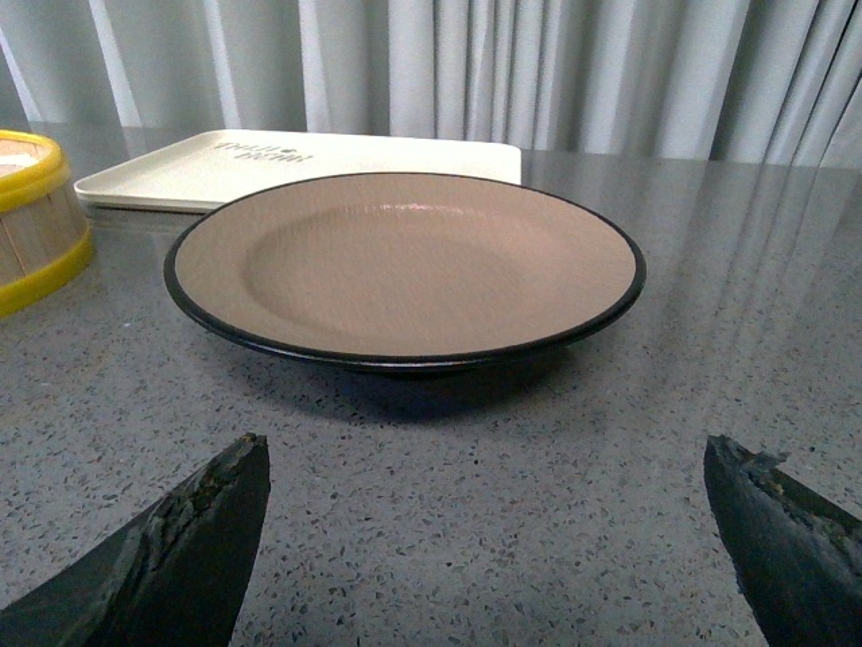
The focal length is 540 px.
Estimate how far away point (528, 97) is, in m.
0.635
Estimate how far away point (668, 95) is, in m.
0.643
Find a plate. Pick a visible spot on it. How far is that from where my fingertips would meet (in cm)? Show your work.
Where the fingertips would meet: pixel (473, 450), depth ≈ 10.0 cm
Plate: pixel (411, 272), depth ≈ 29.8 cm
Ahead = object depth − fingertip depth = 29.8 − 10.0 = 19.8 cm
Right of the fingertips ≈ -1.9 cm
Down from the fingertips ≈ -5.4 cm
Distance = √(ahead² + right² + down²) = √(19.8² + (-1.9)² + (-5.4)²) = 20.6 cm
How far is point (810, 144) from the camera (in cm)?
61.5
